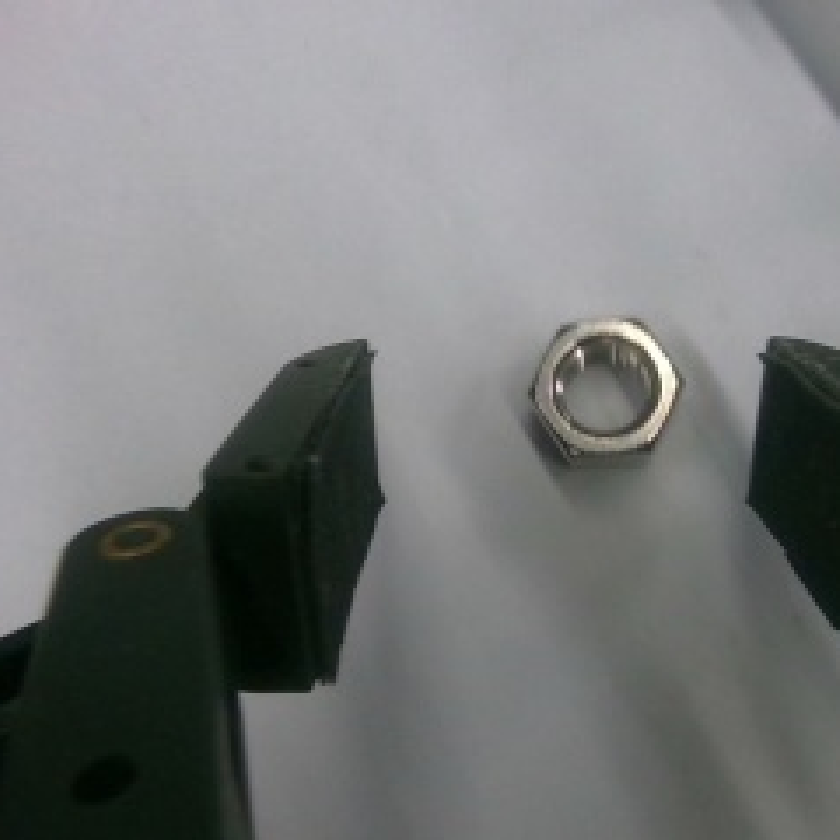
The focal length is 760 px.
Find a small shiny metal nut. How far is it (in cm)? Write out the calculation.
Position in the image: (610, 341)
Edge pixels: (533, 392), (677, 392)
Span in the image = 677 - 533 = 144 px
Real span ~ 2.2 cm
Distance from the camera = focal length * real span / span in the image = 760 * 2.2 / 144 = 11.6 cm
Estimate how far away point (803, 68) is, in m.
0.13
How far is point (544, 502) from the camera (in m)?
0.12
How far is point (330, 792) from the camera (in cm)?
11.7
